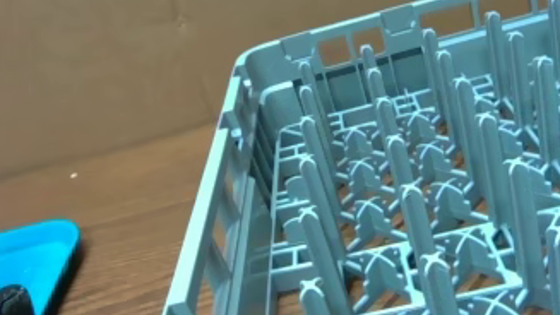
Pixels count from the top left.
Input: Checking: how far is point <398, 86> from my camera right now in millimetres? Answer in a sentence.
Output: The depth at point <398, 86> is 522 mm.
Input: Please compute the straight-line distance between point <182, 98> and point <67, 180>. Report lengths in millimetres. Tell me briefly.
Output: Straight-line distance, point <182, 98> to point <67, 180>: 159 mm.
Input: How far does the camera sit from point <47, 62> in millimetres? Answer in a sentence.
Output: Point <47, 62> appears at a camera distance of 621 mm.
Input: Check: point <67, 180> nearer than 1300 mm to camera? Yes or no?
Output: yes
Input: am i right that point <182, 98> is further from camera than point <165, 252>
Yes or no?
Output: yes
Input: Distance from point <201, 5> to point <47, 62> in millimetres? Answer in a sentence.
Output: As the crow flies, point <47, 62> to point <201, 5> is 189 mm.
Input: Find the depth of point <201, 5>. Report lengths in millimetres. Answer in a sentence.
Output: Point <201, 5> sits 580 mm from the camera.
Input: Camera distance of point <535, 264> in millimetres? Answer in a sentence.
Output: Point <535, 264> lies at roughly 294 mm from the camera.
